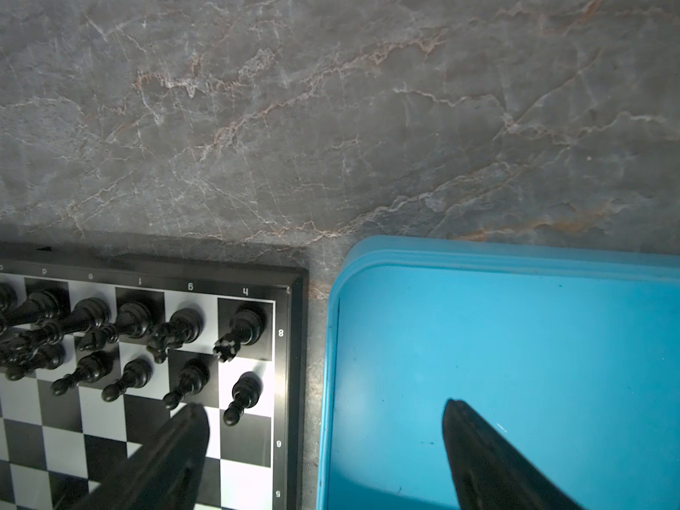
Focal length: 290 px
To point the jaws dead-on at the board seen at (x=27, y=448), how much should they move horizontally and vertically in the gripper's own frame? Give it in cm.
To line the gripper up with the board seen at (x=27, y=448) in its own frame, it should move 19.9 centimeters left and 11.1 centimeters down.
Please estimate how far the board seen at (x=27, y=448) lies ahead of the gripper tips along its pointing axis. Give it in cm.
5.7 centimeters along the approach axis.
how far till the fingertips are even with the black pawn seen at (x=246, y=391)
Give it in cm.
4.5 centimeters forward.
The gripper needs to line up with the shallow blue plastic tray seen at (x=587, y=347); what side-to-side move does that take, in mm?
It comes to 133 millimeters right.
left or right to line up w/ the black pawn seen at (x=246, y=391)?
It's left for the black pawn seen at (x=246, y=391).
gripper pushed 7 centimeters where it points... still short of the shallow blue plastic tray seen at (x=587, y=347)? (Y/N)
N.
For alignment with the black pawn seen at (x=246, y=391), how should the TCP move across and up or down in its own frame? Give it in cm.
The sideways and vertical offset from the gripper's axis to the black pawn seen at (x=246, y=391) is 4.0 centimeters left and 4.4 centimeters down.
